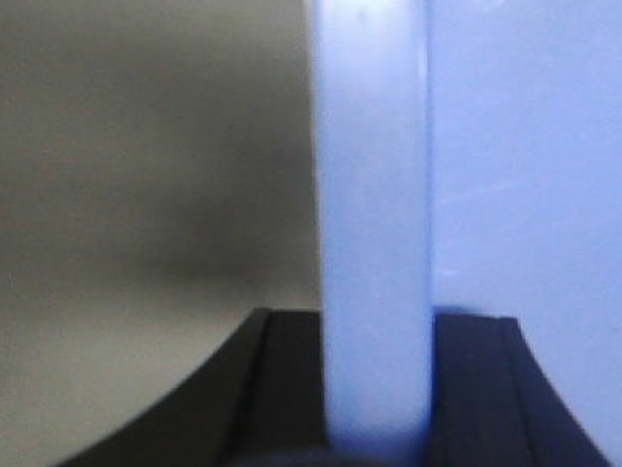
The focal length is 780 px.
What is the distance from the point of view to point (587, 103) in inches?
6.00

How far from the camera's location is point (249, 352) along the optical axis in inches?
3.87

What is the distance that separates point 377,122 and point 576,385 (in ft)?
0.39

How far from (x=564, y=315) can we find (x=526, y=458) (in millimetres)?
86

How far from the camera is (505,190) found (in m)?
0.16

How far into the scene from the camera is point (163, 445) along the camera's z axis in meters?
0.08

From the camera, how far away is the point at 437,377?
0.305ft

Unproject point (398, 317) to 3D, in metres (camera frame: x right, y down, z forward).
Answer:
(0.009, 0.009, 0.081)

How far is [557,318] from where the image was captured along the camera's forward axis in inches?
6.30

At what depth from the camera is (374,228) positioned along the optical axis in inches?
3.01

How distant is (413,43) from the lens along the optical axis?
0.228 ft

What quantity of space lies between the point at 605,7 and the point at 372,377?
0.331ft

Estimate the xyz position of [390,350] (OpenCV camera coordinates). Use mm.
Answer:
(8, 12, 83)

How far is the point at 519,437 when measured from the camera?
0.08 metres

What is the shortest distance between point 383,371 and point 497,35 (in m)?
0.10

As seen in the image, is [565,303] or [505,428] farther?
[565,303]

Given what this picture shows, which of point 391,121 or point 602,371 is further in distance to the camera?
point 602,371

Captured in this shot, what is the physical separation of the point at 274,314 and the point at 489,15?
0.275 ft

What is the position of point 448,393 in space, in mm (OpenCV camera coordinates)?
(16, 18, 90)

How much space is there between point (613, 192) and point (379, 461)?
3.84 inches

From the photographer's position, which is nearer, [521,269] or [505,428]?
[505,428]
